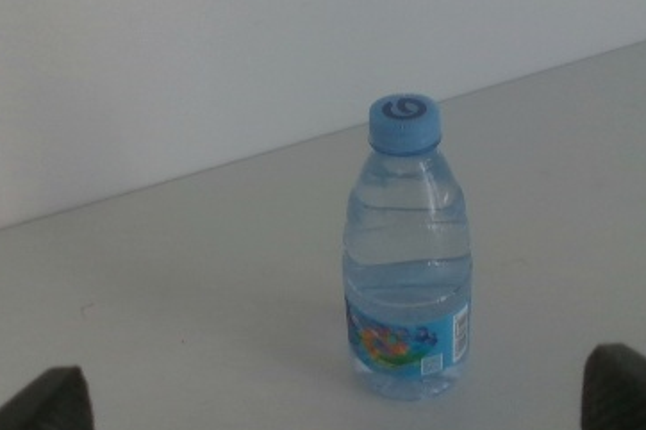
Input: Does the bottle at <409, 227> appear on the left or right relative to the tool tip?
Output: right
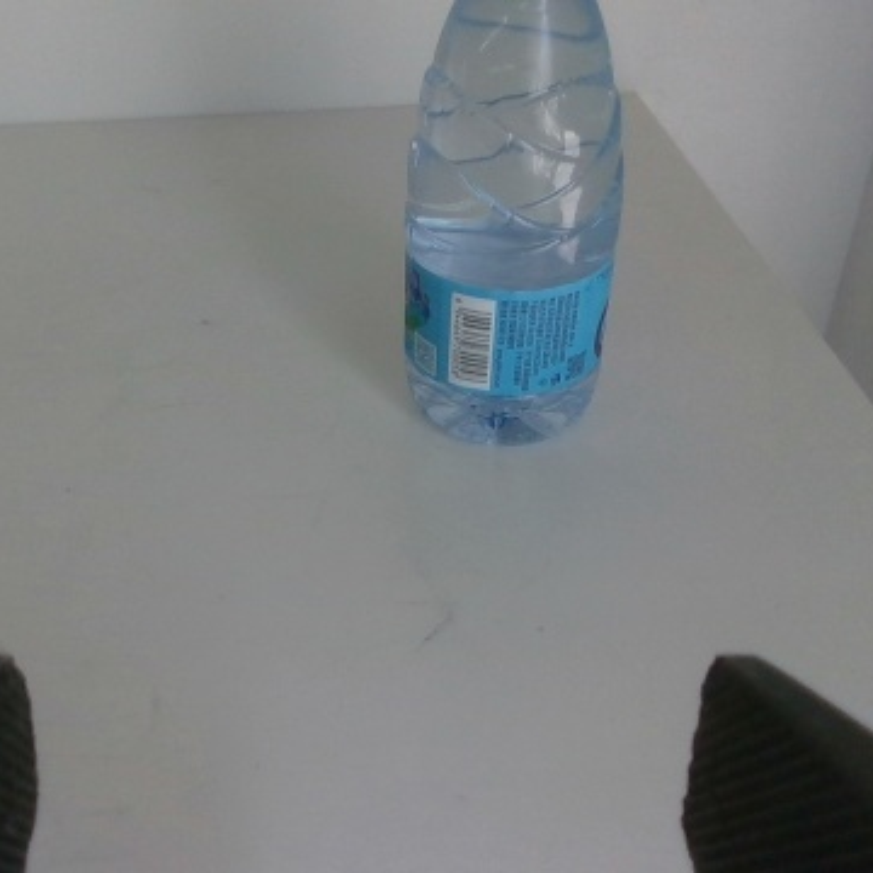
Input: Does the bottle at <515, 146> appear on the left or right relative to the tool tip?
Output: right
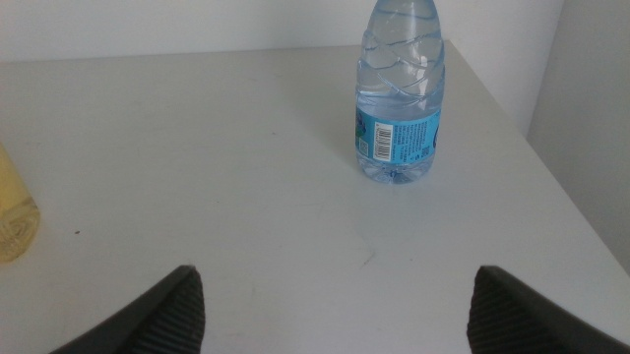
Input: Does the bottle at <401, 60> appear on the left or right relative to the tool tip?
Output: right
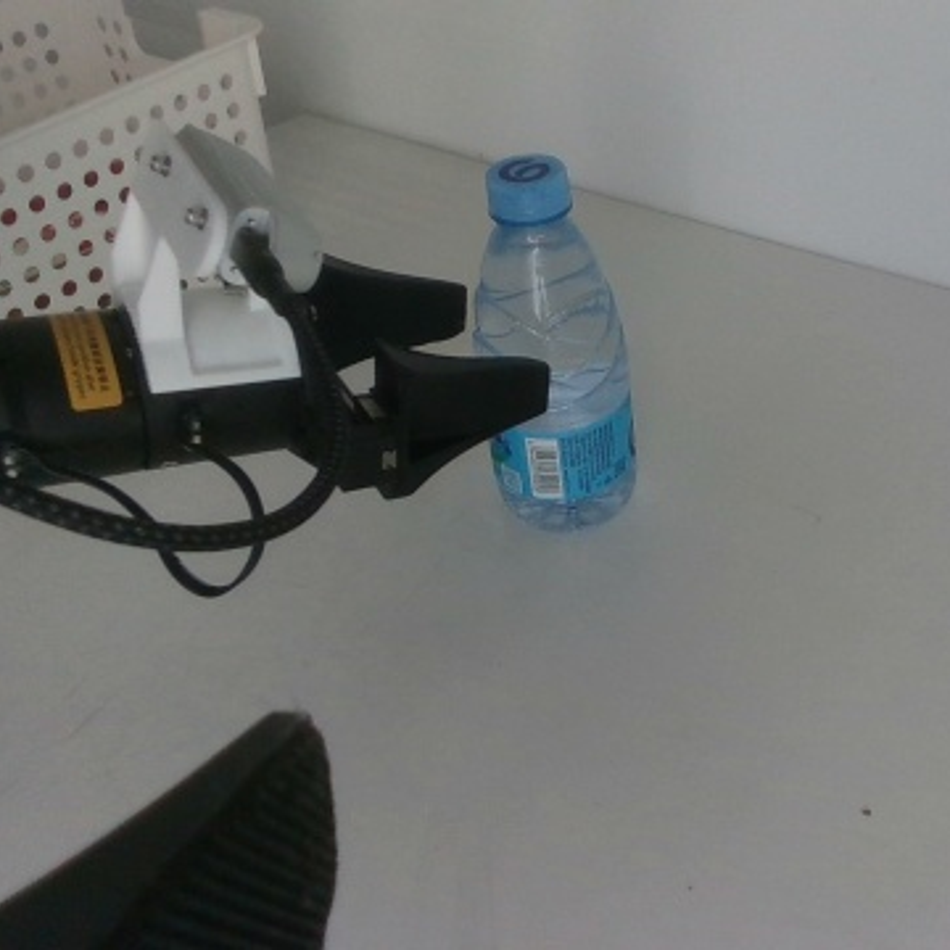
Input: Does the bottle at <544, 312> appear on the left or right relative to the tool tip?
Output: left
